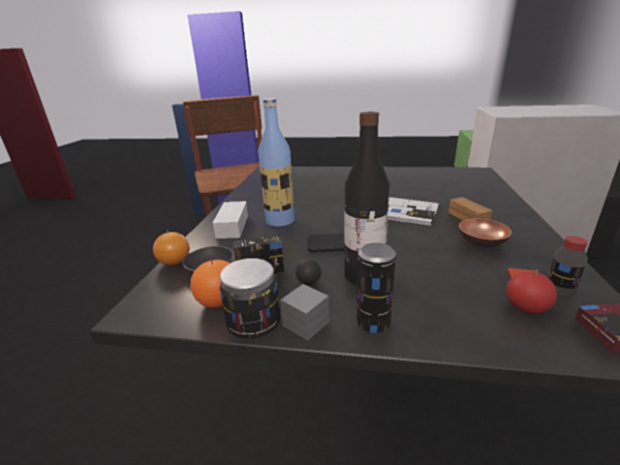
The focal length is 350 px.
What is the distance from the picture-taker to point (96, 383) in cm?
129.7

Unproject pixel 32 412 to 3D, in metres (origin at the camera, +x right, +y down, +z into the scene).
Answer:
(-0.942, 0.610, 1.199)

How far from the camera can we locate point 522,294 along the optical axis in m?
0.543

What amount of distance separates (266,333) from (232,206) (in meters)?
0.457

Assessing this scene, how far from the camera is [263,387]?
4.094ft

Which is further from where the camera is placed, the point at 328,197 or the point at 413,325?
the point at 328,197

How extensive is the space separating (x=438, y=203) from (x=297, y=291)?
1.865 ft

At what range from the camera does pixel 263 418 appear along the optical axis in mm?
1144

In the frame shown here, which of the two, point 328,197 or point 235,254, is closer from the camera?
point 235,254

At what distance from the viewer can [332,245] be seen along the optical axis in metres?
0.779

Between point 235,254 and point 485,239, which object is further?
point 485,239

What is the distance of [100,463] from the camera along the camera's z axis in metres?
1.035

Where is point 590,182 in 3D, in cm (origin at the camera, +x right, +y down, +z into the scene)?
(126.6, -22.5, 159.5)

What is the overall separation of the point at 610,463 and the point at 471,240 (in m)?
0.823

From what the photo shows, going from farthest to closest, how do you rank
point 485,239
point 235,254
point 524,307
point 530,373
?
1. point 485,239
2. point 235,254
3. point 524,307
4. point 530,373

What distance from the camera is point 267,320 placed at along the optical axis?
0.533 meters

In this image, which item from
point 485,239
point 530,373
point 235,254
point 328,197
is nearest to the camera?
point 530,373

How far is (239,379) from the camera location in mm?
1286

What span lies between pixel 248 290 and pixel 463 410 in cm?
99.4

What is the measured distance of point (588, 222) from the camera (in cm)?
167.6

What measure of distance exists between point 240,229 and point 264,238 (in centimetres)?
19.2

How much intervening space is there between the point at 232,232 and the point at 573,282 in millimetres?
681

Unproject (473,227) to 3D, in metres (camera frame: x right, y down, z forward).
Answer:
(0.376, -0.012, 0.813)
